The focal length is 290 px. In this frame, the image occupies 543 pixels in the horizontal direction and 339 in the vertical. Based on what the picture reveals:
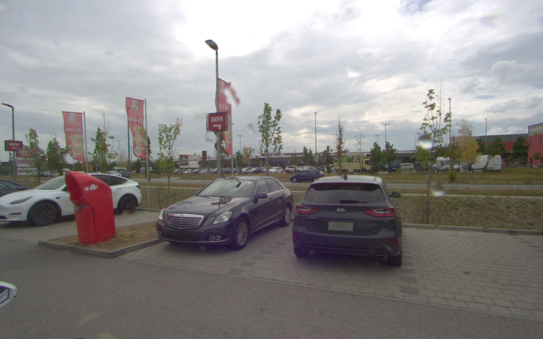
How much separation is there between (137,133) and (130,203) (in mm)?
9351

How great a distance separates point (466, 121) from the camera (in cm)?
3559

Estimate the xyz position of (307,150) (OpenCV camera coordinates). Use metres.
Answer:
(8.37, -4.17, 67.07)

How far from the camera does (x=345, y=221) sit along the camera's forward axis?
4260mm

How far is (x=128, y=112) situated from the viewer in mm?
19071

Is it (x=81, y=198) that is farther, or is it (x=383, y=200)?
(x=81, y=198)

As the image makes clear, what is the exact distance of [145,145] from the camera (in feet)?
65.7

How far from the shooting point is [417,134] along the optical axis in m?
11.9

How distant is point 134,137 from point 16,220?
37.3 ft

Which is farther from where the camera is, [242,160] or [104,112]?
[242,160]

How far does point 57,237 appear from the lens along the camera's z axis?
6700 millimetres

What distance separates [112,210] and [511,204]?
16.2 metres

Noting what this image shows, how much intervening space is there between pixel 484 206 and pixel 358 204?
41.8ft

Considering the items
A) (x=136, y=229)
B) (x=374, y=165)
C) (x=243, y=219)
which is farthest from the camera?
(x=374, y=165)

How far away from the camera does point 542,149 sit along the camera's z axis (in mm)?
73169

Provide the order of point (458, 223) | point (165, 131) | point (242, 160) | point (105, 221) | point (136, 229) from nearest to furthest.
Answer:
point (105, 221) → point (136, 229) → point (458, 223) → point (165, 131) → point (242, 160)

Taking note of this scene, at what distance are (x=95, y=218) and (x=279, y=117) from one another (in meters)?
9.29

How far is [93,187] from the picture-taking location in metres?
5.96

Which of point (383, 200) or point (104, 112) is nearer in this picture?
point (383, 200)

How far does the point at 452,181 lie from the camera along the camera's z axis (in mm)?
30629

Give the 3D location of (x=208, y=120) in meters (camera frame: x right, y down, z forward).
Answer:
(-2.28, -1.72, 10.40)

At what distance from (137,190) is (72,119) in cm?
1627

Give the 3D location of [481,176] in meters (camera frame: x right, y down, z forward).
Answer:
(27.44, 0.85, 37.49)
